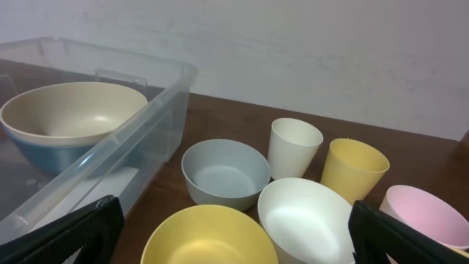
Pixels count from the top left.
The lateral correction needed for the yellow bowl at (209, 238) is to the left.
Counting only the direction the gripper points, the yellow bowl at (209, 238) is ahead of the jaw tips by 11.8 centimeters.
